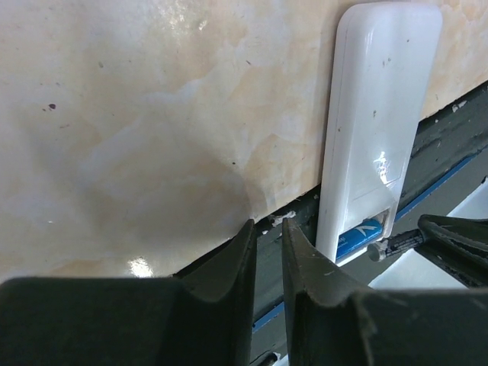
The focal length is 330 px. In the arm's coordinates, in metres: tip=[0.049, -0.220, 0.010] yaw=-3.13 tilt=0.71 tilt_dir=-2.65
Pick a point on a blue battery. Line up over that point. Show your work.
Blue battery: at (364, 232)
Where the gripper would land: (262, 219)
Gap right in the picture ≈ 0.062 m
Gap up in the picture ≈ -0.030 m
Picture right, in the arm's axes = (cos(yaw), sin(yaw)) = (cos(-3.13), sin(-3.13)) = (-1.000, -0.012)
Picture up, in the arm's axes = (-sin(yaw), cos(yaw)) = (0.012, -1.000)
Move = gap right × picture right + gap up × picture up = 0.062 × (-1.000, -0.012) + (-0.030) × (0.012, -1.000) = (-0.062, 0.029) m
New position = tip + move = (0.049, -0.220) + (-0.062, 0.029) = (-0.013, -0.191) m
Distance to move = √((-0.062)² + 0.029²) = 0.068 m
Lined up already (within 0.02 m)? 0.068 ≥ 0.02, so no
